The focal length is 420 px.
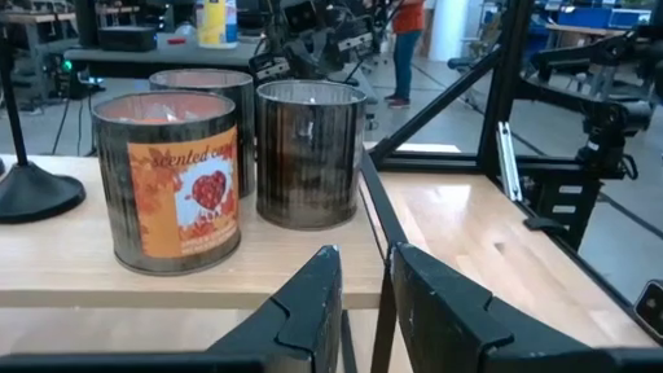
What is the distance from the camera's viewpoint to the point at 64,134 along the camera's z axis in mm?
3074

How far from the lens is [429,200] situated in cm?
69.8

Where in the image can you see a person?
[405, 13]

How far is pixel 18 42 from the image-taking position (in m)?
3.487

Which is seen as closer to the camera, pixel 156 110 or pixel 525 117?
pixel 156 110

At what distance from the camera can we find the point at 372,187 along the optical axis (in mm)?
283

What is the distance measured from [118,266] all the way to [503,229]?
1.750 ft

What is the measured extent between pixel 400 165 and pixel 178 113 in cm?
58.6

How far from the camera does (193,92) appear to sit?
26.6 centimetres

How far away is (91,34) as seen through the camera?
3.412 feet

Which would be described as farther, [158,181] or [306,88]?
[306,88]

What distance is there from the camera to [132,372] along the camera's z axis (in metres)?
0.035

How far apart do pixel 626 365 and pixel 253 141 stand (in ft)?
1.029

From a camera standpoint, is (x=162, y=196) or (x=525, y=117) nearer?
(x=162, y=196)

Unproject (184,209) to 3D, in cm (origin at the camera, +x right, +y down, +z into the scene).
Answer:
(-7.8, 1.2, 22.1)

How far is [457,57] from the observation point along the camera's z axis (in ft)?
15.849

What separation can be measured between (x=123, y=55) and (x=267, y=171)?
936 millimetres

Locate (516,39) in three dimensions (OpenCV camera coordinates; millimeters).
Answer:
(312, -249, 710)
